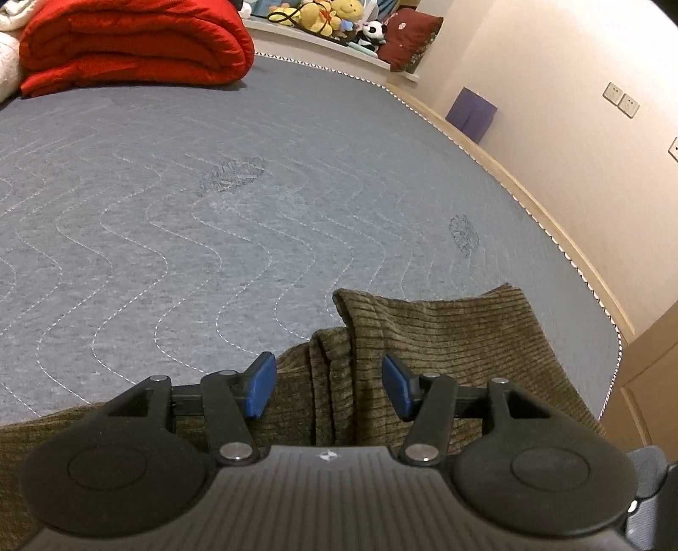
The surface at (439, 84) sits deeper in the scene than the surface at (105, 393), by 1.232 m.
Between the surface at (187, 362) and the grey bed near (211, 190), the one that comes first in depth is the surface at (187, 362).
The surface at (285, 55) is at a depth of 1.029 m.
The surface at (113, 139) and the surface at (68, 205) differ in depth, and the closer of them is the surface at (68, 205).
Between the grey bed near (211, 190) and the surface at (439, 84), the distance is 1.594 m.
